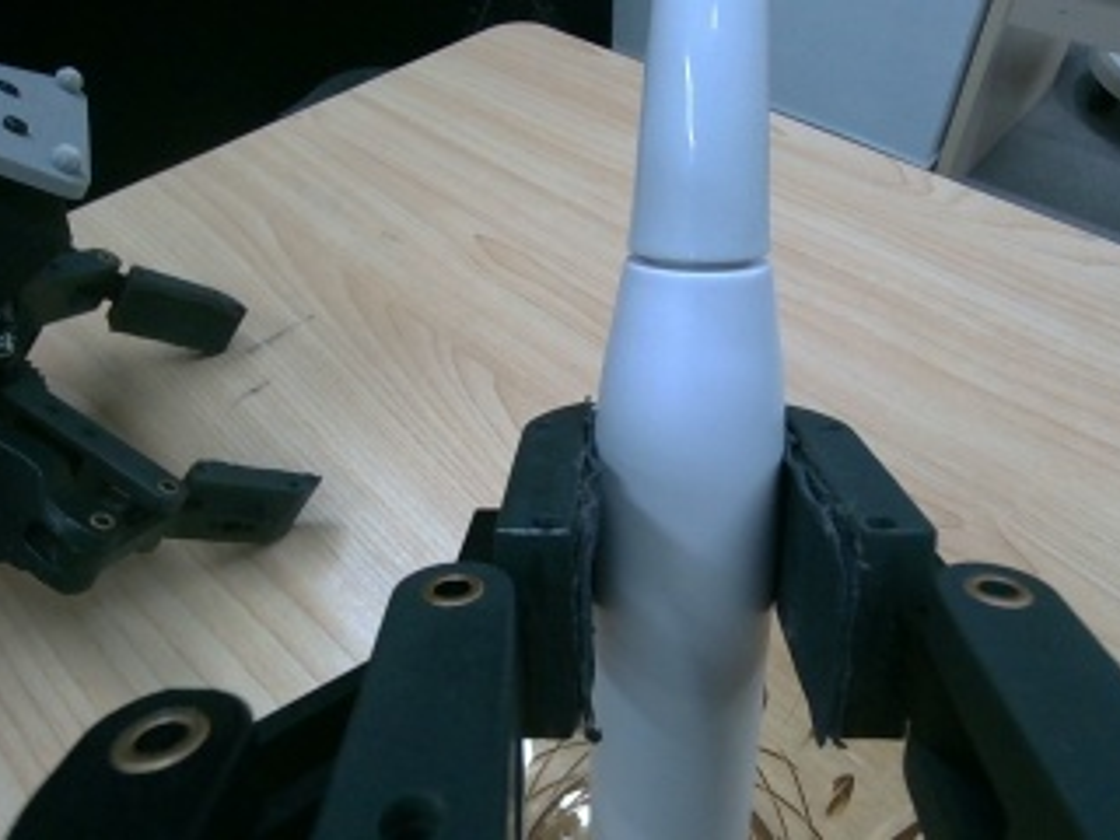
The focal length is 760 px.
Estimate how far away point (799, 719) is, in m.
0.201
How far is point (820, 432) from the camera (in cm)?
9.7
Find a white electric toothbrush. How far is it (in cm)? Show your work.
Location: (691, 351)
Edge pixels: (596, 418), (781, 421)
Apparent size = sqrt((781 - 596)^2 + (421 - 418)^2) = 185 px
Real size: about 2.2 cm
Depth = focal length * real size / apparent size = 760 * 2.2 / 185 = 9.0 cm
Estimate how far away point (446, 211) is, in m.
0.354
